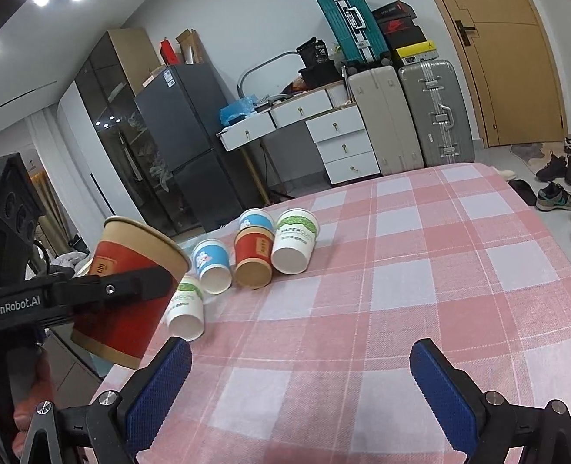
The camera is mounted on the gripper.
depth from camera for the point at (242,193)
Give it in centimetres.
210.0 centimetres
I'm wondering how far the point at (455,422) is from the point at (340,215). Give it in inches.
18.0 inches
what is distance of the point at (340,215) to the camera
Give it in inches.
19.7 inches
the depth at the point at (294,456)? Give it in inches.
6.2 inches
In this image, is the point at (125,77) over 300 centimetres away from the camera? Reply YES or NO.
NO
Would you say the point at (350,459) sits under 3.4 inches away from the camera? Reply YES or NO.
NO
